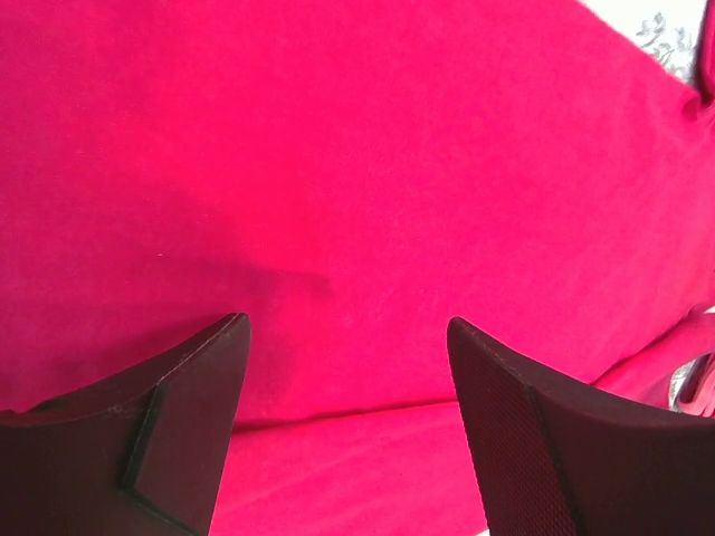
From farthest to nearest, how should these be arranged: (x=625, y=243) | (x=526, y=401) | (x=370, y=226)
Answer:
1. (x=625, y=243)
2. (x=370, y=226)
3. (x=526, y=401)

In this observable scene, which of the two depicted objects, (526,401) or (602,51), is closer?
(526,401)

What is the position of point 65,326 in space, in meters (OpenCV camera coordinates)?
(-0.085, 0.016, 0.129)

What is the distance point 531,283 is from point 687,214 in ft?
0.64

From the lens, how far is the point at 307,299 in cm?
17.4

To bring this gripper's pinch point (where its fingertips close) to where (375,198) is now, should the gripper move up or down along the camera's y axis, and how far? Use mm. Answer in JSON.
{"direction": "up", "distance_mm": 48}

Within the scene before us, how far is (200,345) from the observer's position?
0.363ft

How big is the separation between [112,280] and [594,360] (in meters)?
0.34

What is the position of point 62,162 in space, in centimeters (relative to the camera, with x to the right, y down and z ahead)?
(-7.7, -2.9, 11.6)

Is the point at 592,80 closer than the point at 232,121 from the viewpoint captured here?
No

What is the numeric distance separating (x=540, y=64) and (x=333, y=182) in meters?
0.12

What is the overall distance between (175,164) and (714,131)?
0.39 m

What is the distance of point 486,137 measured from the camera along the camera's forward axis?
7.81 inches

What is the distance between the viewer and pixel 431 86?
173 mm

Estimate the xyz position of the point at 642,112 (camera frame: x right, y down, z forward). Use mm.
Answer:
(179, -97, 263)

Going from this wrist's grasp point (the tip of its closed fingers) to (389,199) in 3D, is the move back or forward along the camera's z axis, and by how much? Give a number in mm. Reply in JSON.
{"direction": "forward", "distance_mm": 30}

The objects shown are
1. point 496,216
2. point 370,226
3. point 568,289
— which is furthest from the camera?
point 568,289

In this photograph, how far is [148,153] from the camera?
0.415ft

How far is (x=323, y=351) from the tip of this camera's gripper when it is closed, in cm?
4.2

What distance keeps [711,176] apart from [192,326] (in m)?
0.41

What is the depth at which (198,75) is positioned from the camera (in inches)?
4.99

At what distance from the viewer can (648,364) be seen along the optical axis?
1.242ft

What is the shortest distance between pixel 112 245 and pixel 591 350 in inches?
13.03

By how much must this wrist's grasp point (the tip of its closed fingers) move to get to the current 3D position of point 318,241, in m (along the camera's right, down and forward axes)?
(-0.010, -0.030, 0.019)

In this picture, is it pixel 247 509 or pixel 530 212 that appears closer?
pixel 247 509

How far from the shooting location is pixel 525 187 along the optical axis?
0.23 meters

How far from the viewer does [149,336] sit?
144 mm
